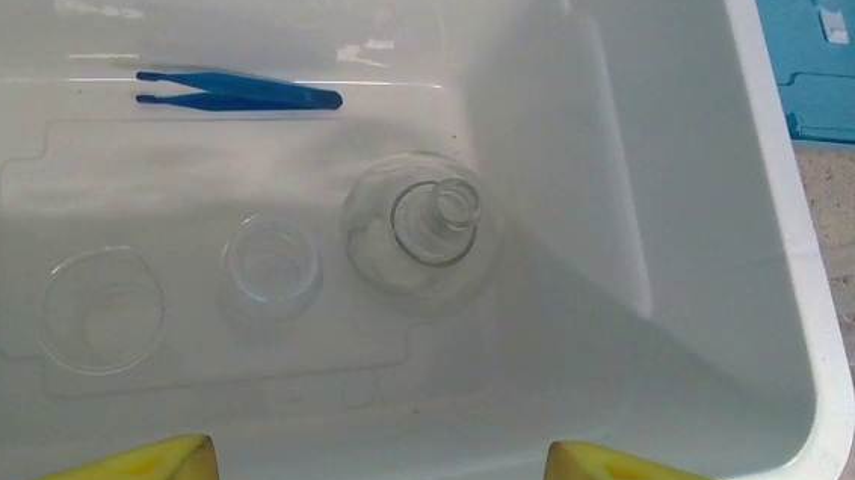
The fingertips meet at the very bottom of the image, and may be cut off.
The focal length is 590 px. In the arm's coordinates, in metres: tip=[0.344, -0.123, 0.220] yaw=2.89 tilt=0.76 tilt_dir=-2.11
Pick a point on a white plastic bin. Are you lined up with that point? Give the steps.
White plastic bin: pixel (564, 44)
Where the gripper would land if lowered vertically: (274, 426)
Error right in the image ≈ 0.109 m
Error up in the image ≈ 0.162 m
Image right, in the arm's axes = (cos(yaw), sin(yaw)) = (cos(2.89), sin(2.89)) = (-0.969, 0.249)
Image up, in the arm's axes = (-sin(yaw), cos(yaw)) = (-0.249, -0.969)
Move = error right · image right + error up · image up = 0.109 · (-0.969, 0.249) + 0.162 · (-0.249, -0.969) = (-0.146, -0.130) m
Goal = tip + move = (0.344, -0.123) + (-0.146, -0.130) = (0.198, -0.253) m
Distance to move = √((-0.146)² + (-0.130)²) = 0.195 m
Lined up (within 0.02 m)? 0.195 ≥ 0.02, so no
